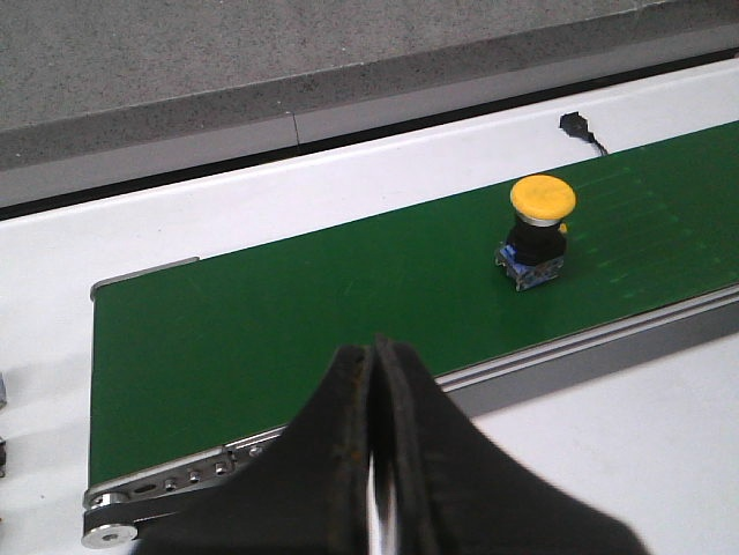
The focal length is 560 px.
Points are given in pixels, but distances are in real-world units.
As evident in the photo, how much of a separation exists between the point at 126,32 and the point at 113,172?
0.160m

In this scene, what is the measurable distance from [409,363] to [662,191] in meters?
0.406

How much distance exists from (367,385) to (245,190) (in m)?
0.498

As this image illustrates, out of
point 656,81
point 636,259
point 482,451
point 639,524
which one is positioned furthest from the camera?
point 656,81

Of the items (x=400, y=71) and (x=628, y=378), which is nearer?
(x=628, y=378)

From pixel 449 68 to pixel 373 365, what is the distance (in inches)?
20.17

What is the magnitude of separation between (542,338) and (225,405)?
0.660ft

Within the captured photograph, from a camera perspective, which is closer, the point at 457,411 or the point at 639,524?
the point at 457,411

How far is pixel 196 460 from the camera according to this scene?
0.322 metres

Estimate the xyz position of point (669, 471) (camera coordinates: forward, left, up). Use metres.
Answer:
(0.370, -0.194, -0.142)

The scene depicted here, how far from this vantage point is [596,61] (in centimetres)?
63.1

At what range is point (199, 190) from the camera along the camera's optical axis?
57.8 cm

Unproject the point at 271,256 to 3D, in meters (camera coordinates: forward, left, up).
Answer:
(0.421, 0.073, -0.003)

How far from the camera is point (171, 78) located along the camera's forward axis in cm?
54.3

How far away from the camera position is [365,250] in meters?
0.420

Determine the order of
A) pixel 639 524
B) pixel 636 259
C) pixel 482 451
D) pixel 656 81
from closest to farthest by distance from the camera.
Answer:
pixel 482 451 < pixel 639 524 < pixel 636 259 < pixel 656 81

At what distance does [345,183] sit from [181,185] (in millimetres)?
170

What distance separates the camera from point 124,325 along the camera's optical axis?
15.23 inches

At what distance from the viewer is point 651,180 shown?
0.450 metres

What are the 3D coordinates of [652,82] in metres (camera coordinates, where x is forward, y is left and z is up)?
(0.656, -0.324, 0.194)

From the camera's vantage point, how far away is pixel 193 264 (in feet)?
1.379

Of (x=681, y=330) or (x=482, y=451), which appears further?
(x=681, y=330)

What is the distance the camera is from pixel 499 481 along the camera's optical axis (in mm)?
69
